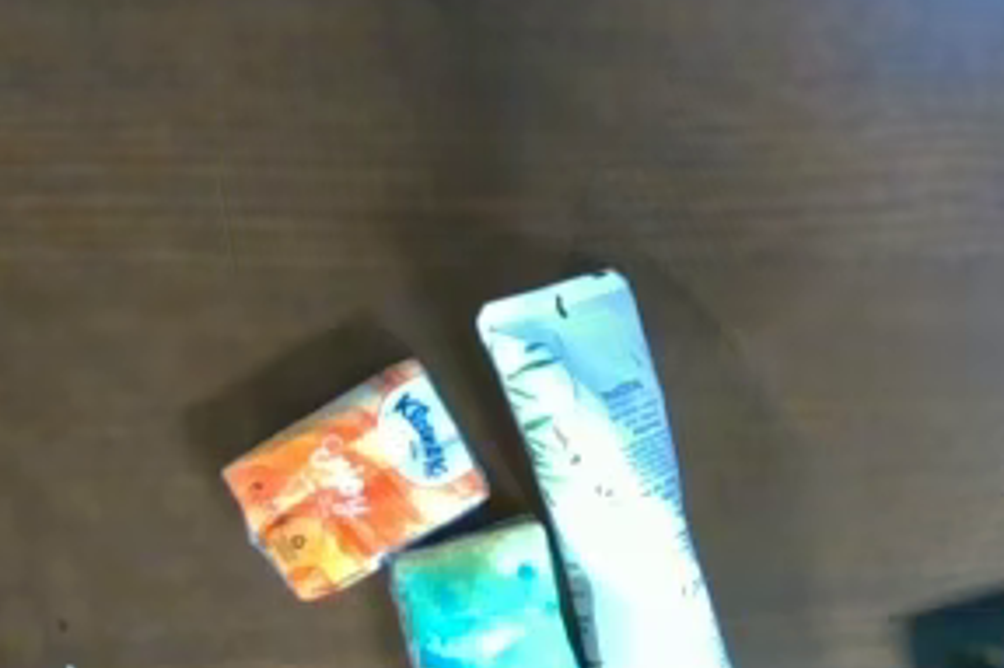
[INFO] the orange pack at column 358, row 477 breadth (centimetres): 5.2
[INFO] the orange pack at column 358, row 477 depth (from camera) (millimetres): 373
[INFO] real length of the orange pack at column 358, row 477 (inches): 3.0
